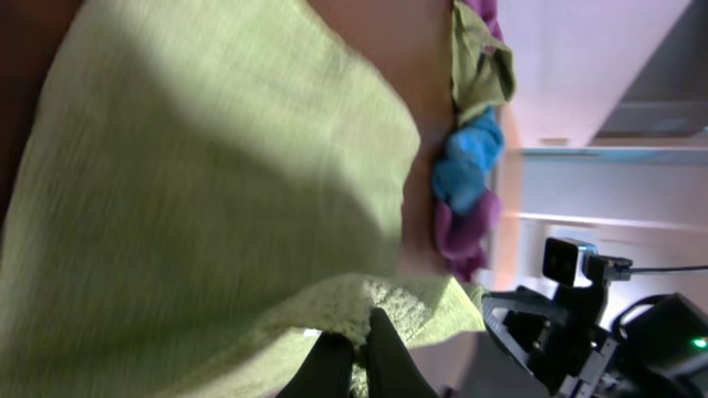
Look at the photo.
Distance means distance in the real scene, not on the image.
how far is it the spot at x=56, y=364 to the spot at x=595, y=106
About 5.4 ft.
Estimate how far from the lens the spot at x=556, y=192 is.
About 10.4 ft.
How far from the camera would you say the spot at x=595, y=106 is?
About 4.5 ft.
